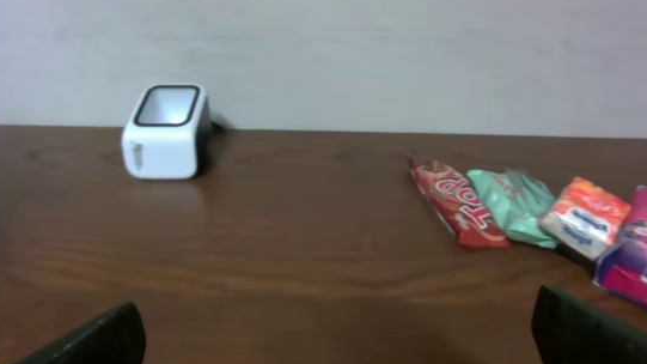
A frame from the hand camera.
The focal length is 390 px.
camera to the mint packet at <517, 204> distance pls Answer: 38.8 centimetres
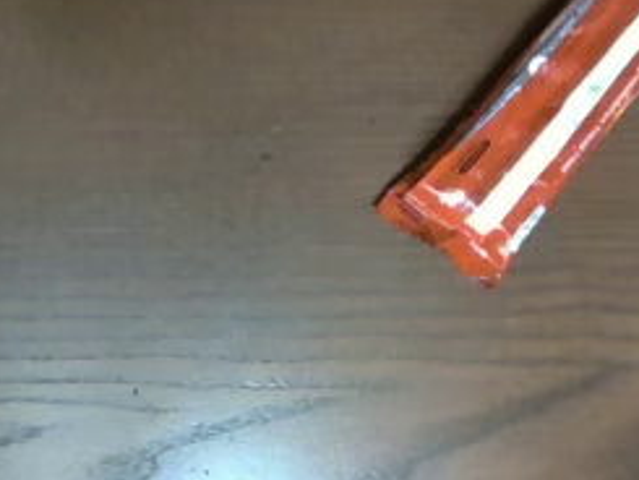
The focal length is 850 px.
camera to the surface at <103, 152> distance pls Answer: 28.5 centimetres
